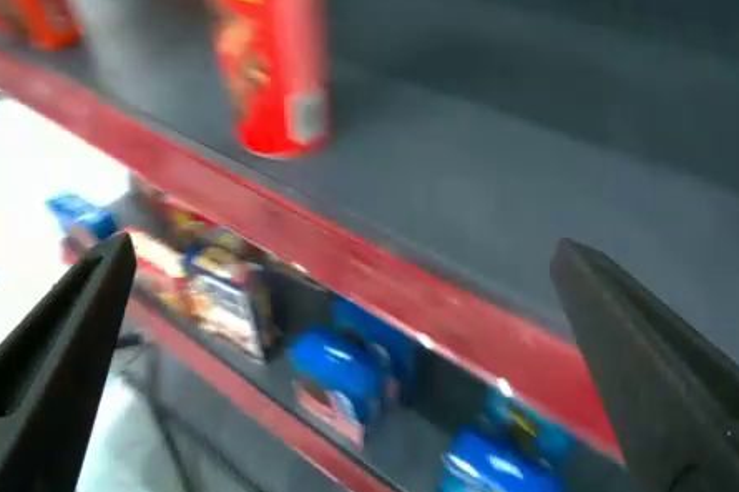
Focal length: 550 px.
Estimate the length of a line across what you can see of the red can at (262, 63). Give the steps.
Actual size ≈ 6.3 cm
Endpoints: (219, 65), (324, 62)
Size in the image = √((324 − 219)² + (65 − 62)²) = 105 px
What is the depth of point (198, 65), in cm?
44.1
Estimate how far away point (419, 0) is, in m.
0.468
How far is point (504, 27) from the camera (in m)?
0.427
